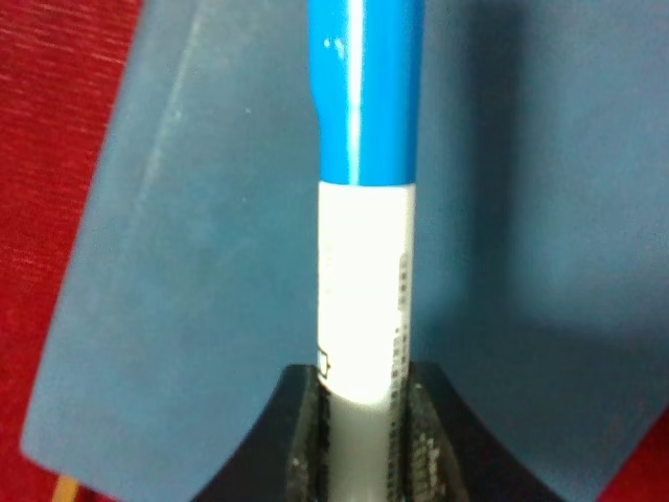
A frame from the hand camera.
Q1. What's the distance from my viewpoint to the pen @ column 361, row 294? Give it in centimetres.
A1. It's 9.6 centimetres away.

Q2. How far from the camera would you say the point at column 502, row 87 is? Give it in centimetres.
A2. Around 14.0 centimetres.

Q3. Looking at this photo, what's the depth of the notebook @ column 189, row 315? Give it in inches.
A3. Close to 6.6 inches.

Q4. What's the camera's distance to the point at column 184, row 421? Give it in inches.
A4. About 7.0 inches.

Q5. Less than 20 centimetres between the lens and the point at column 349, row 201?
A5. yep

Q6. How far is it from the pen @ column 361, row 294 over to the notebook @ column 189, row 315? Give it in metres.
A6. Straight line: 0.083 metres.

